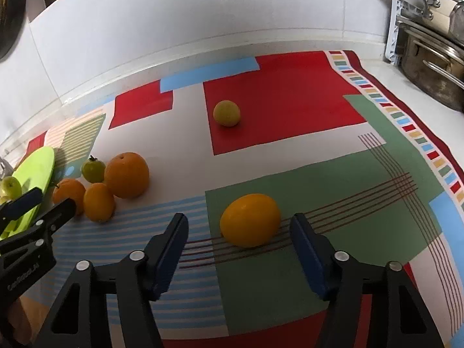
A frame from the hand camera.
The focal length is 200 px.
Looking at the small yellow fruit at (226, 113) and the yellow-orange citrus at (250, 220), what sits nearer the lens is the yellow-orange citrus.
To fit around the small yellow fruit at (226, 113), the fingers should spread 3.0 centimeters.
